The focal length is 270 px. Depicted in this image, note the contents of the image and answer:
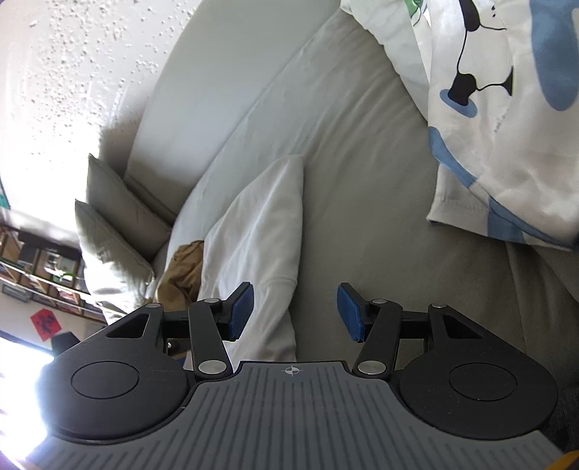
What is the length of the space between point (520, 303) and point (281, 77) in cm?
49.7

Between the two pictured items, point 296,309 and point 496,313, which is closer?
point 496,313

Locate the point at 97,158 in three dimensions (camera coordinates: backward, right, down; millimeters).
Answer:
(-790, -759, -282)

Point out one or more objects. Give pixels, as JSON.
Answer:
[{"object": "bookshelf", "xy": [32, 274]}]

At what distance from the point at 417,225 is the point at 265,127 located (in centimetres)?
33.6

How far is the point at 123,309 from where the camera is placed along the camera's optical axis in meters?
1.012

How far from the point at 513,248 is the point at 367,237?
0.102 m

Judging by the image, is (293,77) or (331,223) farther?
(293,77)

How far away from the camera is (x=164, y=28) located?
46.6 cm

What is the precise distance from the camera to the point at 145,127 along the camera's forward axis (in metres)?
0.626

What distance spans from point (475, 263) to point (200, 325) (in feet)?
0.442

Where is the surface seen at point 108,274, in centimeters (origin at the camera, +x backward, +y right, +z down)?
(-83.2, -71.2, 15.7)

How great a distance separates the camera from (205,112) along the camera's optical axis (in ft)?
1.804

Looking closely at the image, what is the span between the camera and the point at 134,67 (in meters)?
0.548

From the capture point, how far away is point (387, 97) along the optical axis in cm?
21.6

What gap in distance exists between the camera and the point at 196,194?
0.671m

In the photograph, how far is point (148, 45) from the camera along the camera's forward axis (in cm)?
49.9

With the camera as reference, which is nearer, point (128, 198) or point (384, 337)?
point (384, 337)
